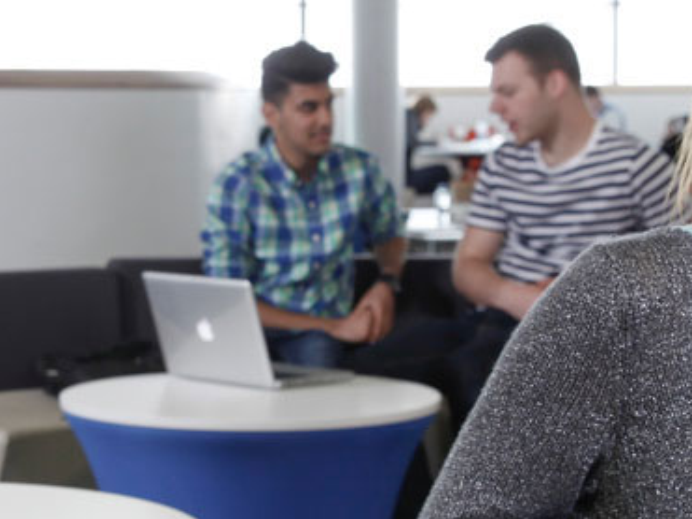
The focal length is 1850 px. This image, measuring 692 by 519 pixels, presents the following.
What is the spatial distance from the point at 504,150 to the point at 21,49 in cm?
1013

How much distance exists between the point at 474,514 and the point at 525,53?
112 inches

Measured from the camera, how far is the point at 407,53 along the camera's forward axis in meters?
14.8

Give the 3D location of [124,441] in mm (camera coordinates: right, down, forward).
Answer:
(-404, 331, 3335)

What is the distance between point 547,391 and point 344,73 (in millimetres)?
11741

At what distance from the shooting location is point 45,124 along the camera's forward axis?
646cm

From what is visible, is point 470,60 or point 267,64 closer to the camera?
point 267,64

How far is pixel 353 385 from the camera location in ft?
12.1

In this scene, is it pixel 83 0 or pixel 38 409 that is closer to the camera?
pixel 38 409

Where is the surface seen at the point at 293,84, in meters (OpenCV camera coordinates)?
(-0.13, -0.41, 4.40)

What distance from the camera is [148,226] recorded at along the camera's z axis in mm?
6810

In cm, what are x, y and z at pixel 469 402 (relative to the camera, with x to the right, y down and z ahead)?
(26, 31, 400)

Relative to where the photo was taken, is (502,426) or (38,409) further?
(38,409)

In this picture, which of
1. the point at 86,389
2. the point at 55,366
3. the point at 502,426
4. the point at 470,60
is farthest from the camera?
the point at 470,60

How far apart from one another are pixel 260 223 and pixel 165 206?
245 centimetres

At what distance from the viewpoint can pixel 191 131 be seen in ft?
23.1

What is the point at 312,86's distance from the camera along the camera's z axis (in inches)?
174

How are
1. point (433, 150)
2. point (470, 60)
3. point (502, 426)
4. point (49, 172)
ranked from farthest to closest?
1. point (470, 60)
2. point (433, 150)
3. point (49, 172)
4. point (502, 426)

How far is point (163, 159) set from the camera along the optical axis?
22.5 ft

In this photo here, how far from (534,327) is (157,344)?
3.17 metres

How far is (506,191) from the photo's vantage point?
14.2 feet

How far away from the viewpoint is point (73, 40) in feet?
45.9

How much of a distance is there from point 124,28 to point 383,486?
1081cm
